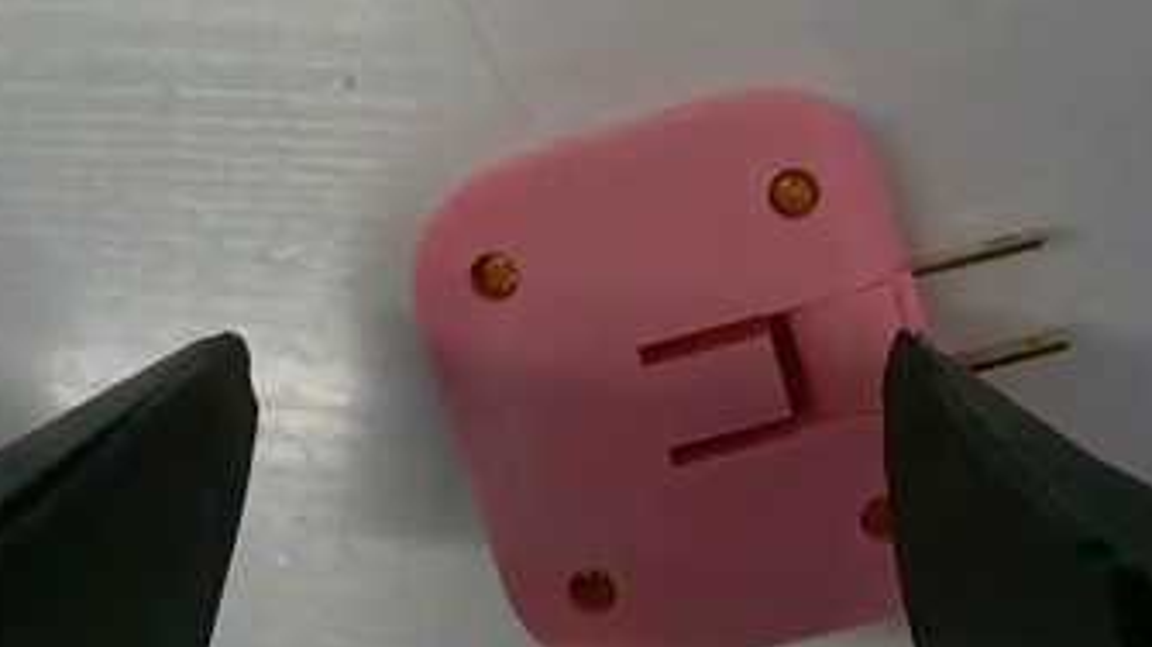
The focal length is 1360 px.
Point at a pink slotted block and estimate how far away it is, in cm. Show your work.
Position in the image: (661, 404)
Opposite edges: (618, 130), (769, 645)
Size in pixels = √((769 - 618)² + (645 - 130)²) = 537 px
Real size ≈ 6.4 cm
Depth = focal length · real size / size in pixels = 1360 · 6.4 / 537 = 16.2 cm
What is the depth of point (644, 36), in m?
0.167
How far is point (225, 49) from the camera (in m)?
0.172
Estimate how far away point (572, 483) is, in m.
0.160
